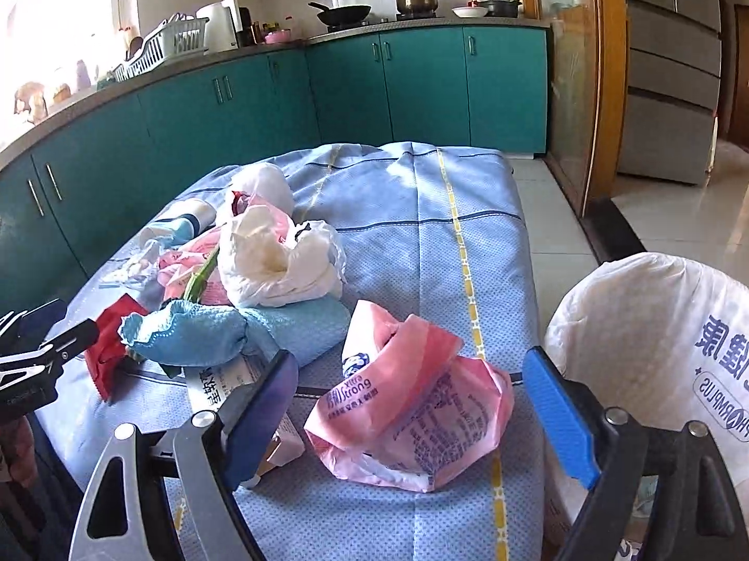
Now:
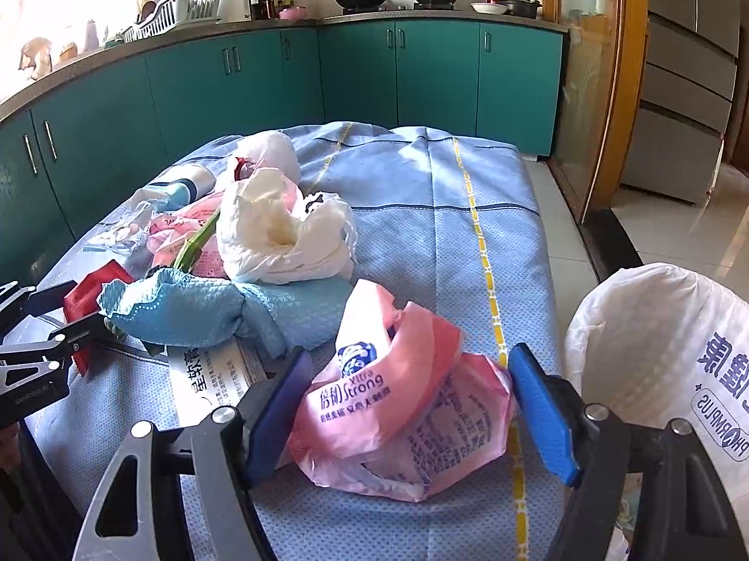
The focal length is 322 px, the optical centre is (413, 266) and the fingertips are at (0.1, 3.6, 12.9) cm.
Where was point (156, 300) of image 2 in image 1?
[171, 328]
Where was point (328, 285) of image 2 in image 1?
[319, 304]
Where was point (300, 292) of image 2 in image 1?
[295, 312]
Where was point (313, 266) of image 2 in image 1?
[304, 289]
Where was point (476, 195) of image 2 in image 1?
[458, 206]
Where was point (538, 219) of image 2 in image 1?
[519, 222]
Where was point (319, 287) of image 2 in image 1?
[311, 307]
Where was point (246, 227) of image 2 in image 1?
[242, 259]
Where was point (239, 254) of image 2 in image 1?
[239, 283]
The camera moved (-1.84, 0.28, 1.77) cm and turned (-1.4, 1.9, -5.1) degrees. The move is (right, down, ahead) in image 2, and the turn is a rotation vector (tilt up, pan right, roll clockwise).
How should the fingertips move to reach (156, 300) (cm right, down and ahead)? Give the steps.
In image 1: (171, 328)
Lens distortion: too large to triangulate
Estimated depth ≈ 10.3 cm
Right of the camera ≈ -10.8 cm
Down from the camera ≈ 1.5 cm
Offset = (right, down, depth) - fingertips = (-10.8, 1.5, 10.3) - (0.1, 3.6, 12.9) = (-10.9, -2.1, -2.6) cm
Between the fingers? no
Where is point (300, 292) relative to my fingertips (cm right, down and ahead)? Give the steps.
In image 1: (295, 312)
Lens distortion: too large to triangulate
Estimated depth ≈ 15.1 cm
Right of the camera ≈ -5.6 cm
Down from the camera ≈ 1.3 cm
Offset = (right, down, depth) - fingertips = (-5.6, 1.3, 15.1) - (0.1, 3.6, 12.9) = (-5.7, -2.3, 2.2) cm
Between the fingers? no
